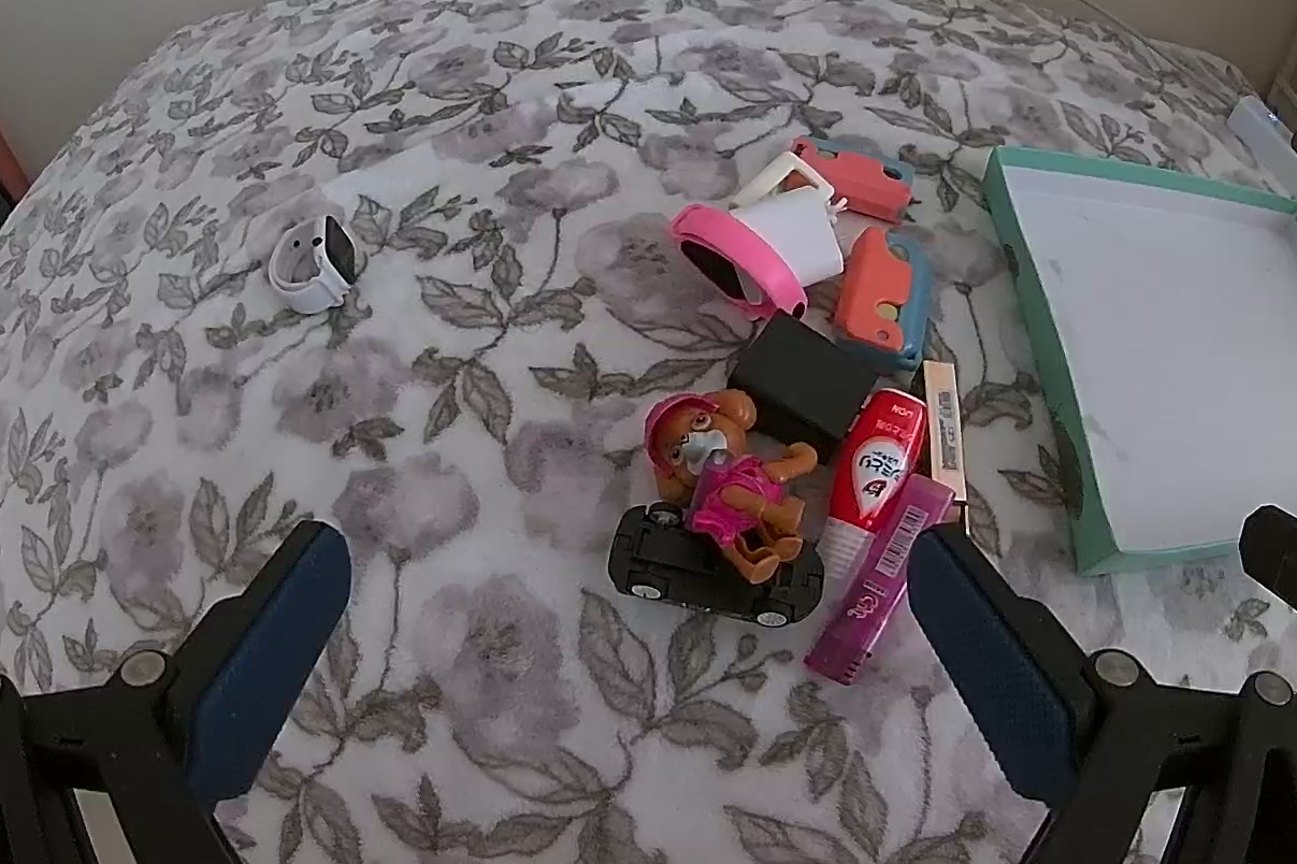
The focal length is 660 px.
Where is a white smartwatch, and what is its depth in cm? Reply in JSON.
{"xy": [314, 262], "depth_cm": 34.3}
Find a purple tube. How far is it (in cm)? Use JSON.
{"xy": [881, 577], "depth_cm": 20.8}
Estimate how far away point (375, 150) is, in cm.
41.1
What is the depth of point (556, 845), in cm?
17.9
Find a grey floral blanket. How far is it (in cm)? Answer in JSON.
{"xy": [552, 786], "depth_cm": 19.2}
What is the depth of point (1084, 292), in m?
0.286
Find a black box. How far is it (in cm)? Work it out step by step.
Pixel: (803, 383)
Opposite edges: (741, 352), (853, 420)
Size in the image = √((853 − 741)² + (420 − 352)²) = 131 px
True size ≈ 5.1 cm
Depth = focal length × true size / size in the image = 660 × 5.1 / 131 = 25.7 cm
